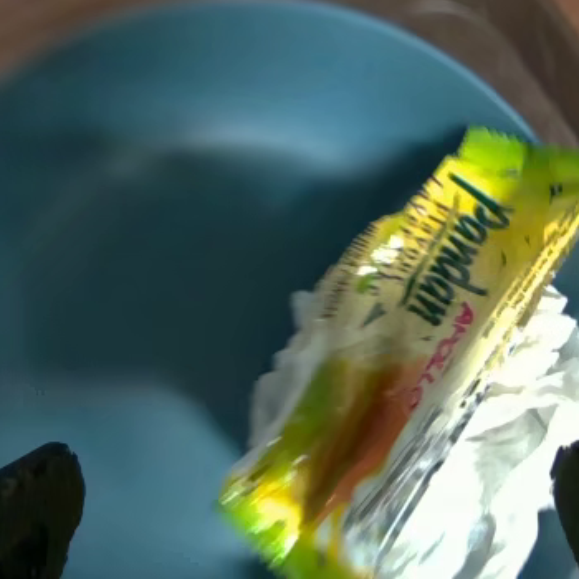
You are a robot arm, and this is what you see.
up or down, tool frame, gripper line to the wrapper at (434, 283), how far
up 1.0cm
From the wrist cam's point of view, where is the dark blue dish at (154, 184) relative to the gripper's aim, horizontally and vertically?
left 5.3cm and up 2.2cm
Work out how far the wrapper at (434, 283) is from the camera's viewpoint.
14.0cm
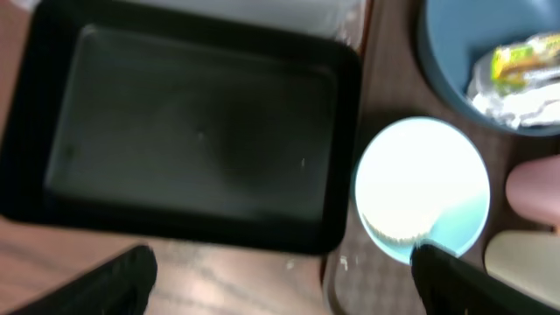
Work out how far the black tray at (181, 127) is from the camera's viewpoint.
26.3cm
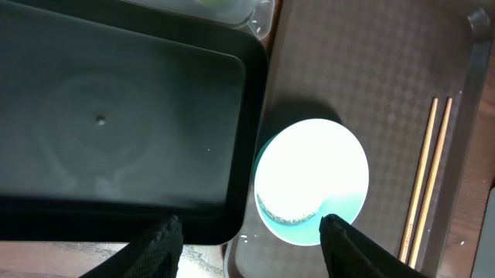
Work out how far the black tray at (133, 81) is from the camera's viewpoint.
22.7cm
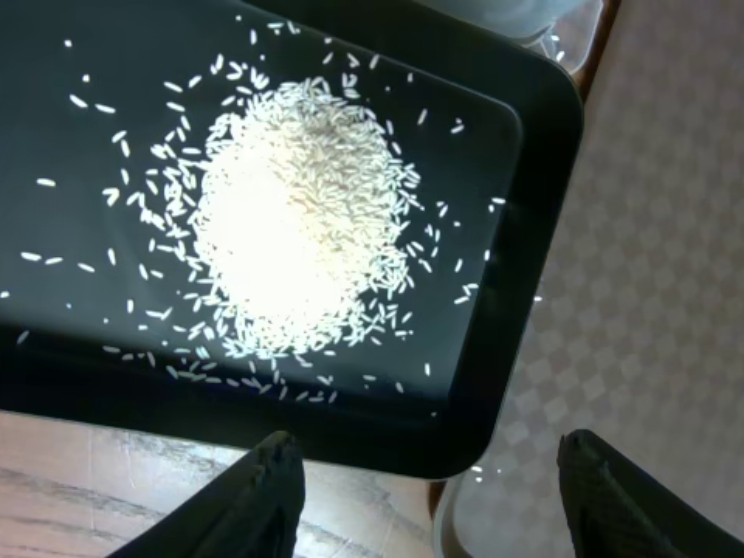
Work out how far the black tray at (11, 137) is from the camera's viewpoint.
19.9cm
